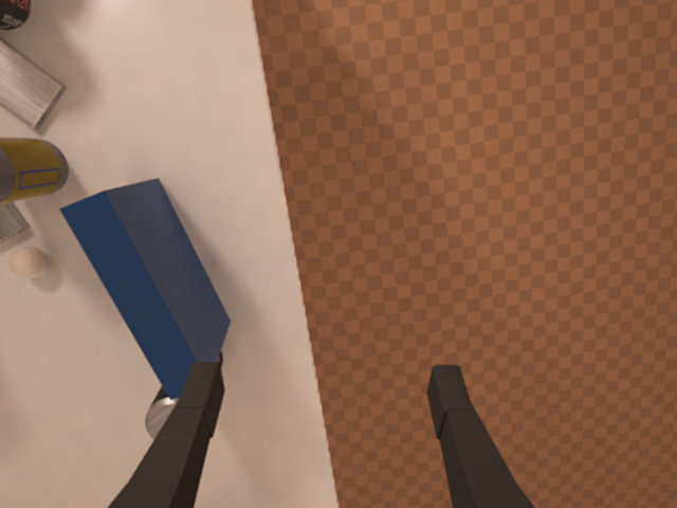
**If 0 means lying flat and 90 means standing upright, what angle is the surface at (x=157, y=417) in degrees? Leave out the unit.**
1

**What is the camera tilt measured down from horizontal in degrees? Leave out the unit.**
75

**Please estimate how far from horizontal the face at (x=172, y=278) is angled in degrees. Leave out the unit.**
90

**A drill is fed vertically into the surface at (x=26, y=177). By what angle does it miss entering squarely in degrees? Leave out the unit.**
90

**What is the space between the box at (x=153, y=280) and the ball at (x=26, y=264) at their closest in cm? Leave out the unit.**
10.7

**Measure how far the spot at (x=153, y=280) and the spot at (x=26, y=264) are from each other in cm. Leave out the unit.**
19.7

